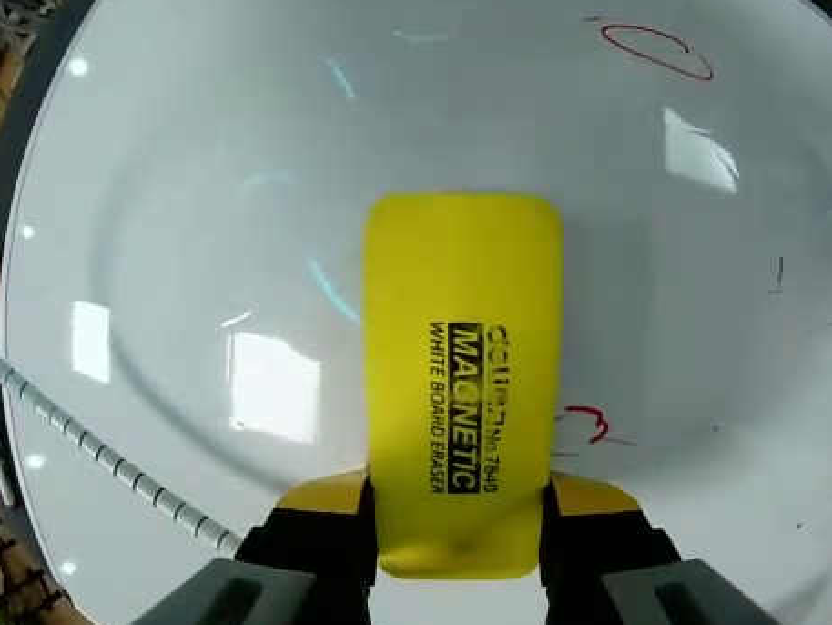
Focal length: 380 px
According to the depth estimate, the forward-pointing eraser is 3 inches from the camera.
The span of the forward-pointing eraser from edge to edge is 2 inches.
